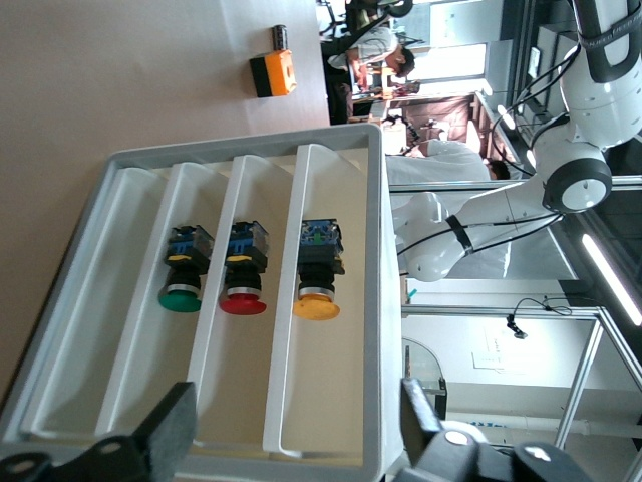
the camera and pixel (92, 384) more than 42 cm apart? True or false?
False
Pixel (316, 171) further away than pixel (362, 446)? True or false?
True
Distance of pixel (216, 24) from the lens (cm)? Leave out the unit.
63.0
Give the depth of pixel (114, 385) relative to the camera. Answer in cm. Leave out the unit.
29.1
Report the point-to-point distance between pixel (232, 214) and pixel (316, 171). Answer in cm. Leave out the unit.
8.4
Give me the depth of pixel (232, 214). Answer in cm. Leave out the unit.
33.7
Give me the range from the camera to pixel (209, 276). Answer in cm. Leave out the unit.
31.3
